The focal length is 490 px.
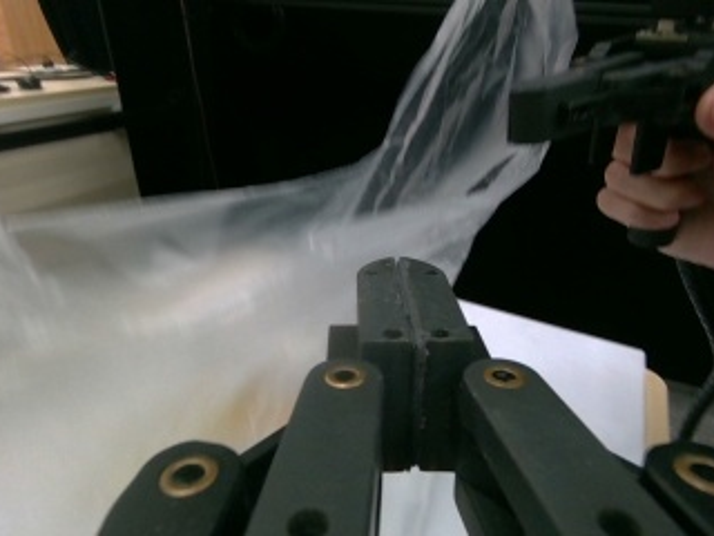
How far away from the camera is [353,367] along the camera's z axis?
0.074 m

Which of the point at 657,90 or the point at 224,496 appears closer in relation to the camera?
the point at 224,496

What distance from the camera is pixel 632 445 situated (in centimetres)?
42.3

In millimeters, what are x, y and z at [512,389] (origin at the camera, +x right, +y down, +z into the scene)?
(22, 17, 70)

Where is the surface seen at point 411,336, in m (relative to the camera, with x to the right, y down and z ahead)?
(0.009, 0.012, 0.084)

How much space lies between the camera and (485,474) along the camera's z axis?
7.0 cm

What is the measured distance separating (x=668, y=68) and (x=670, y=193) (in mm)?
66

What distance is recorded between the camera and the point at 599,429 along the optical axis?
438 mm

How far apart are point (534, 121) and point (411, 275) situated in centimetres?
11.6

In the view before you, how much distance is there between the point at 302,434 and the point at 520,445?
0.087ft

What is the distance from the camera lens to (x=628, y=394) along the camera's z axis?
19.00 inches

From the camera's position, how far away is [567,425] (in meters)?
0.062

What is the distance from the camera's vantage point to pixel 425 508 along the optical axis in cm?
35.9

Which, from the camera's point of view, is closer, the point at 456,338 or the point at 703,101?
the point at 456,338

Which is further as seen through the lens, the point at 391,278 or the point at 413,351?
the point at 391,278

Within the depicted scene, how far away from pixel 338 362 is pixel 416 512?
12.91 inches

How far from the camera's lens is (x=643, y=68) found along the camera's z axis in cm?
19.9
